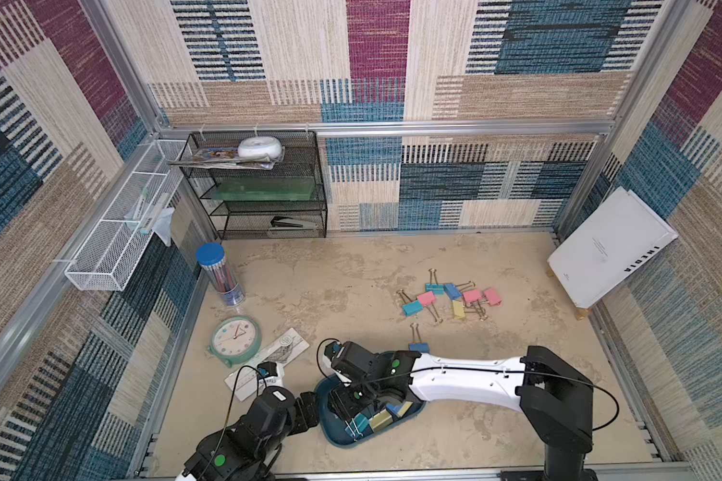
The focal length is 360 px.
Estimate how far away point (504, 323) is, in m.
1.009
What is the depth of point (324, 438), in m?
0.769
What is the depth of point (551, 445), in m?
0.497
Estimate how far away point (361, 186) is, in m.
1.128
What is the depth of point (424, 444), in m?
0.818
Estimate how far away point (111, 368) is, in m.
0.792
